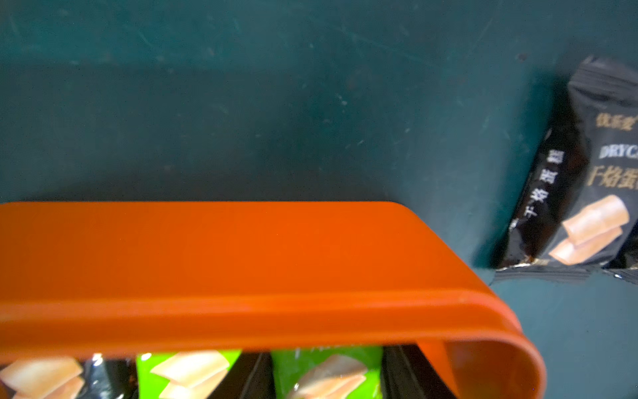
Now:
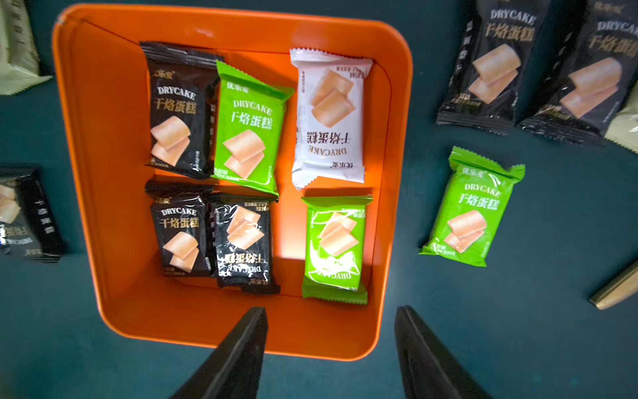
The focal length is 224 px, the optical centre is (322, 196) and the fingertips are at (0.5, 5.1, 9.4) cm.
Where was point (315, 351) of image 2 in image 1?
out of view
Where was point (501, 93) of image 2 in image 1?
[591, 256]
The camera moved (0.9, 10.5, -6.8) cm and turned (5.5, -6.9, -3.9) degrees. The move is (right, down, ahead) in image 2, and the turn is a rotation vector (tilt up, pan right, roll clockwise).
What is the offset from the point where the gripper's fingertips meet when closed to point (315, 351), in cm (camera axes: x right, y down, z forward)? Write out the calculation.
Same point in image 1: out of view, so can't triangulate
Estimated depth ≈ 15.3 cm
Right of the camera ≈ -0.4 cm
Down from the camera ≈ 9.9 cm
Offset = (right, down, depth) - fingertips = (-0.4, 9.9, 15.3) - (0.5, 5.1, 9.4) = (-0.9, 4.8, 5.9) cm
If I closed now, would that point be between the fingertips? no
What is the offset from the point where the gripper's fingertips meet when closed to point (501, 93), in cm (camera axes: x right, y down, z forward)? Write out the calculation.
Same point in image 1: (591, 256)
Lens distortion: small
Corrected for the turn = (591, 256) rotated by (-5.5, 6.9, 3.9) degrees = (675, 317)
Disparity in y = 317 - 93 = 224 px
Pixels from centre = 317 - 196 = 121 px
Depth = (focal length * move down - pixels from centre * move ahead) / disparity = (224 * 10.5 - 121 * (-6.8)) / 224 = (2352 - (-822.8)) / 224 = 3174.8 / 224 = 14.2 cm
Right of the camera ≈ 11.4 cm
Down from the camera ≈ -6.1 cm
Offset = (right, down, depth) - fingertips = (11.4, -6.1, 14.2) - (0.5, 5.1, 9.4) = (10.9, -11.2, 4.8) cm
If I closed now, would that point be between the fingertips? no
